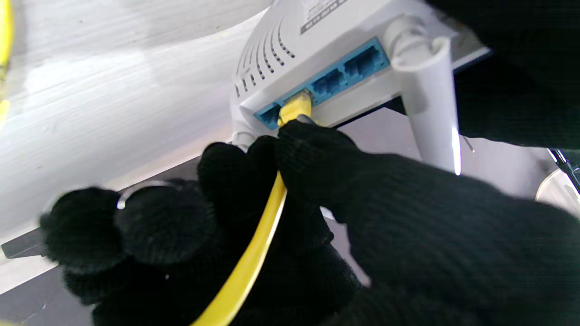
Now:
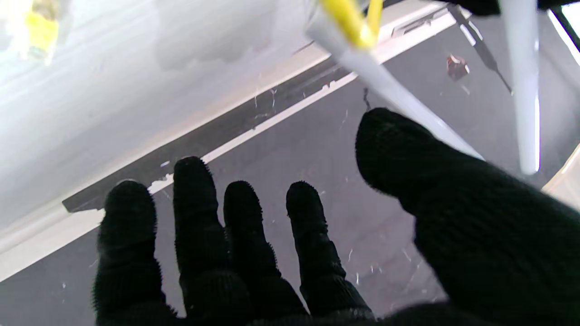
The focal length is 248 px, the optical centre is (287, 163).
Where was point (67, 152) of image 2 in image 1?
[12, 200]
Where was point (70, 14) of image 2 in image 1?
[25, 83]
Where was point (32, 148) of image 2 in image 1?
out of view
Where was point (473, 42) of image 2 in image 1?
hidden
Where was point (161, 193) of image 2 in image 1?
hidden
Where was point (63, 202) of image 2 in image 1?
[3, 245]
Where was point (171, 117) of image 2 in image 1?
[139, 160]
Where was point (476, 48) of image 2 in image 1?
hidden
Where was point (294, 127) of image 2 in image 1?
hidden
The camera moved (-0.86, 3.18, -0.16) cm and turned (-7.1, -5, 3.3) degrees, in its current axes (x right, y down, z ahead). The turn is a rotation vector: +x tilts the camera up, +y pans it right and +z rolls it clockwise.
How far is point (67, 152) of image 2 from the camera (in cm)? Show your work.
In image 1: (12, 200)
Lens distortion: too large to triangulate
Estimated depth: about 26.3 cm
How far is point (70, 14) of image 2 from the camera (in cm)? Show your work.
In image 1: (25, 83)
Lens distortion: too large to triangulate
Estimated depth: about 13.3 cm
